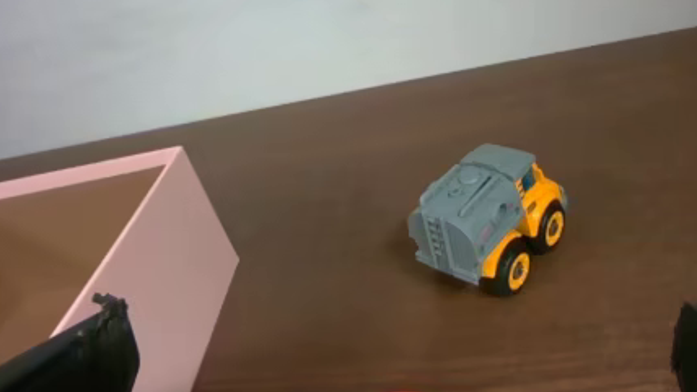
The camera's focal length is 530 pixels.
Input: Does the hand's line of travel pass the truck at a distance of 5 centimetres or less?
Output: no
Input: How far back from the lens is the truck, in cm?
Output: It's roughly 28.3 centimetres from the lens.
